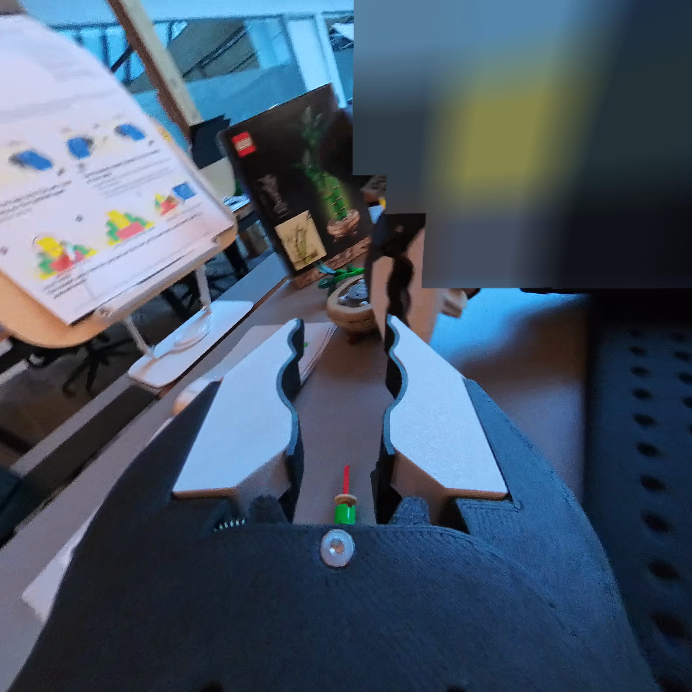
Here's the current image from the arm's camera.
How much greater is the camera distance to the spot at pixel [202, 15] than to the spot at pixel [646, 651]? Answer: 359.6 centimetres.
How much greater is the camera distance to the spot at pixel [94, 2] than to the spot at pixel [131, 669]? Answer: 290.6 centimetres.
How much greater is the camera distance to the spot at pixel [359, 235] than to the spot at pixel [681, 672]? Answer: 45.1 centimetres.
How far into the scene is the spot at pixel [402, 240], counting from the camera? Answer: 24.5 centimetres.
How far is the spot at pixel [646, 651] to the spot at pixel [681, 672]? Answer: 1.0 centimetres.
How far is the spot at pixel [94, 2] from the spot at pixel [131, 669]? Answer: 521.7 centimetres.
